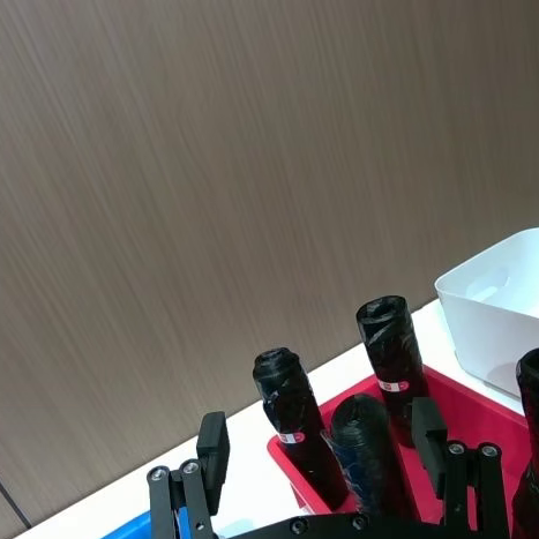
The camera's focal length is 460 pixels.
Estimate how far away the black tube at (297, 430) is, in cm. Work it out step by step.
Actual span: about 3.8 cm
Edge pixels: (280, 437), (322, 422)
Apparent span = sqrt((322 - 280)^2 + (437 - 422)^2) = 45 px
Depth = focal length * actual span / apparent span = 460 * 3.8 / 45 = 38.8 cm
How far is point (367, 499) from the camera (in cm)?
27.3
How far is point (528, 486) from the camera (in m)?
0.294
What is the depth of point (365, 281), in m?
0.664
